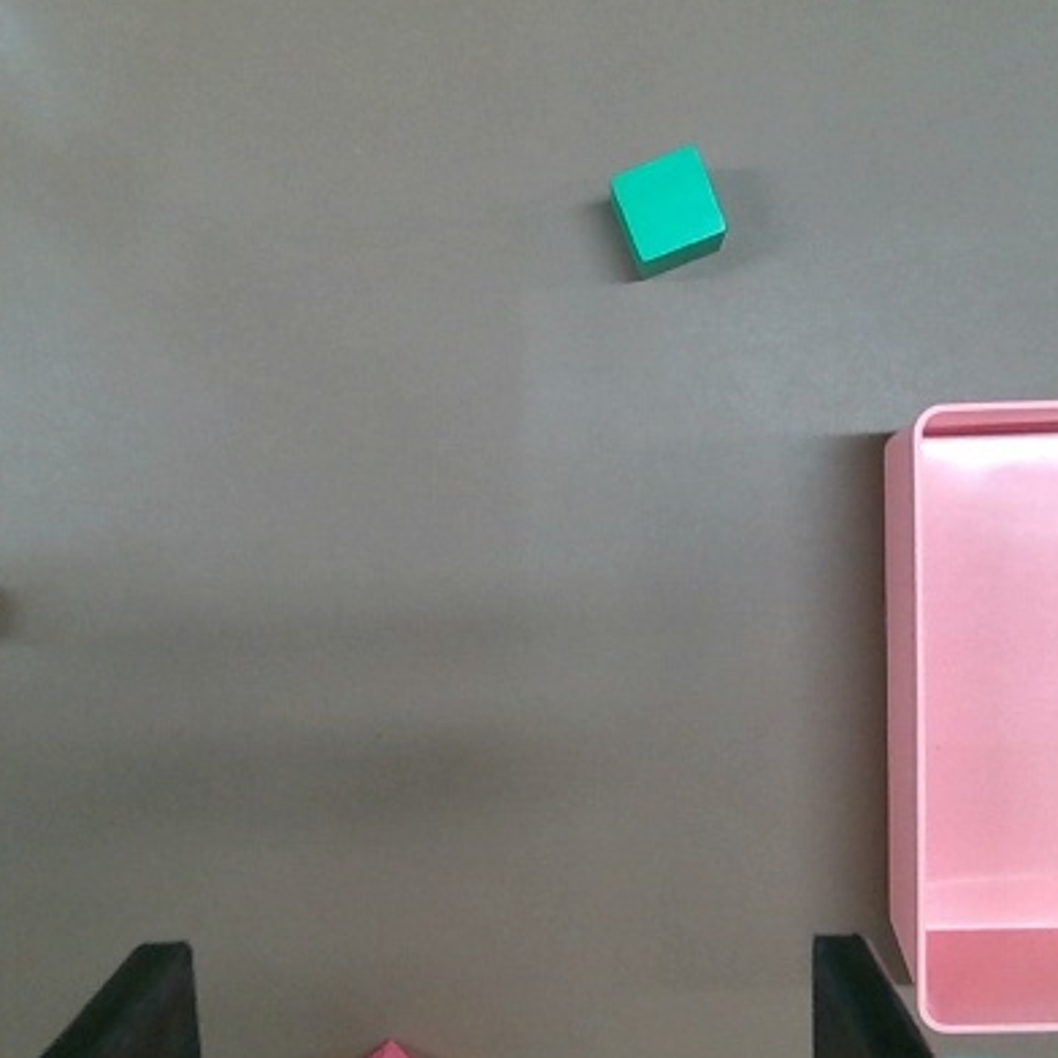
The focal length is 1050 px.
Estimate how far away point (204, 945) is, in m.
0.663
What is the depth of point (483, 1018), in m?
0.656
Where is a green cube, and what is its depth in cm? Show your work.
Pixel: (667, 204)
Opposite edges: (650, 163), (688, 262)
Size in pixels = √((688 - 650)² + (262 - 163)²) = 106 px
Actual size ≈ 5.5 cm
Distance from the camera = focal length · actual size / size in pixels = 1050 · 5.5 / 106 = 54.5 cm
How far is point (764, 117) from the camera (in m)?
0.597
